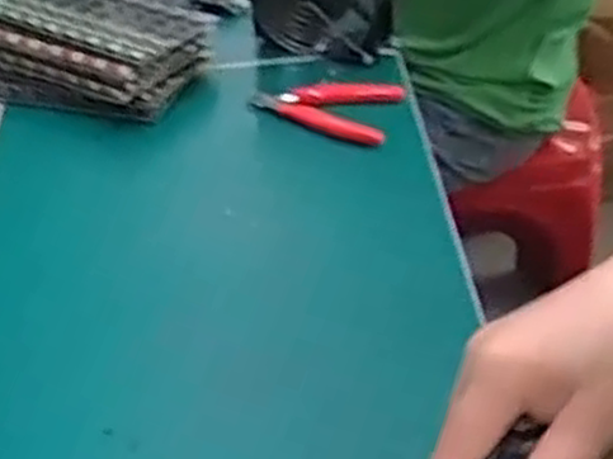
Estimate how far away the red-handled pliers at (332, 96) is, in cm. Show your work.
Edge pixels: (257, 97), (398, 104)
Physical span across the line of sight ~ 11.5 cm
Span in pixels = sqrt((398 - 257)**2 + (104 - 97)**2) = 141 px
Focal length ~ 950 px
Depth = focal length * physical span / span in pixels = 950 * 11.5 / 141 = 77.5 cm
